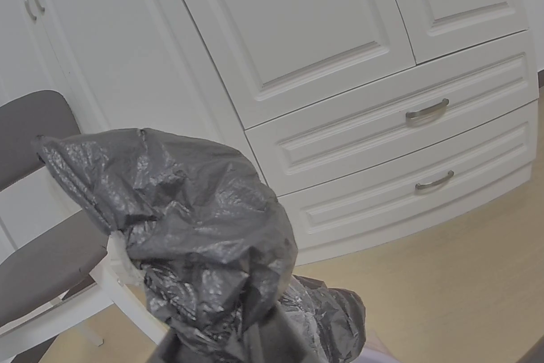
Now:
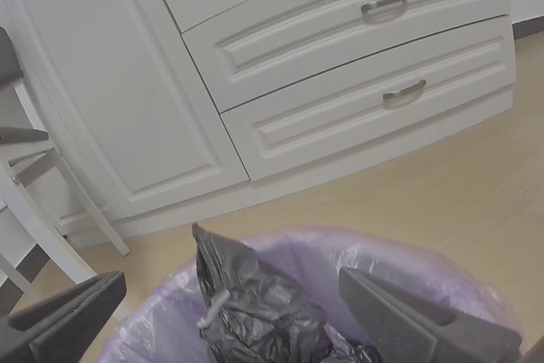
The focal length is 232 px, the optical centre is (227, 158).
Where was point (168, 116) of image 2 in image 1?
hidden
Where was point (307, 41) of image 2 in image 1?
[355, 143]
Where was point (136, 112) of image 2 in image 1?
hidden
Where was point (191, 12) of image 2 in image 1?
[255, 112]
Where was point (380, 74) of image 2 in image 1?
[415, 168]
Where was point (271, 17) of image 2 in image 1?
[327, 122]
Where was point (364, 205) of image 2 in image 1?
[390, 279]
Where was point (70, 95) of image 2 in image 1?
hidden
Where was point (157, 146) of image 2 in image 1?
hidden
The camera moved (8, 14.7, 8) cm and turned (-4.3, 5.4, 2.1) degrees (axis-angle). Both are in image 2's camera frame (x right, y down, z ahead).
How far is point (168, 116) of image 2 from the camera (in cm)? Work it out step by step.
Match in image 1: hidden, so can't triangulate
Depth ~ 51.1 cm
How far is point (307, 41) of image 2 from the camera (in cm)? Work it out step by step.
Match in image 1: (355, 143)
Lens distortion: too large to triangulate
Depth ~ 40.8 cm
